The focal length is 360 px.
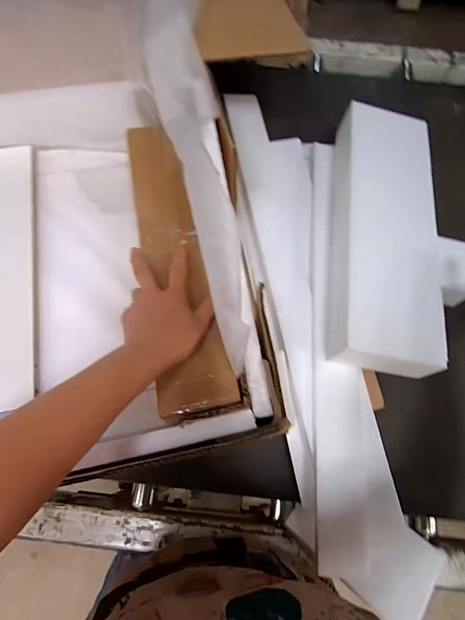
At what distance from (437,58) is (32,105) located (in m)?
0.863

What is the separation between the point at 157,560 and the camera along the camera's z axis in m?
0.365

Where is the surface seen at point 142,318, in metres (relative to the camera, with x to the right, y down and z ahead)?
(-0.093, 0.009, 0.379)

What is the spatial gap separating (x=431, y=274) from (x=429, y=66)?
1.957 ft

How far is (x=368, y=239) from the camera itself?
53.0cm

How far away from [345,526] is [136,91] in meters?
0.652

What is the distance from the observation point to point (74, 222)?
55.1 centimetres

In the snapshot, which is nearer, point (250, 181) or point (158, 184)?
point (158, 184)

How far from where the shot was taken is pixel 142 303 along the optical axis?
39.6cm

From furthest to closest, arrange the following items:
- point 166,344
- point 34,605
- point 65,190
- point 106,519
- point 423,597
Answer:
point 34,605, point 65,190, point 106,519, point 423,597, point 166,344

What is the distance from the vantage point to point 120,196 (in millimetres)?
589

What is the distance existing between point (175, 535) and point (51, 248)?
1.431 ft

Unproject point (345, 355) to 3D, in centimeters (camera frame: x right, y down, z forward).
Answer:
(16.4, 6.7, 50.7)

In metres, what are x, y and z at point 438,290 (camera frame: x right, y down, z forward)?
(0.300, -0.028, 0.507)

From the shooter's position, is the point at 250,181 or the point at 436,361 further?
the point at 250,181

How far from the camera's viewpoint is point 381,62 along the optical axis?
823 mm

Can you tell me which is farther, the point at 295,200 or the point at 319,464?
the point at 295,200

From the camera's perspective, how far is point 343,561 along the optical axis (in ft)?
1.310

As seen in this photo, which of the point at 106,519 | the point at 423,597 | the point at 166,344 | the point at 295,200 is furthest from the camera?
the point at 295,200

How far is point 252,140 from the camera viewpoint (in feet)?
2.206

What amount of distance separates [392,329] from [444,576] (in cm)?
33.0

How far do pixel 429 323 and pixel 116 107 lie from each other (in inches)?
28.06

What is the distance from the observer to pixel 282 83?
2.525 feet
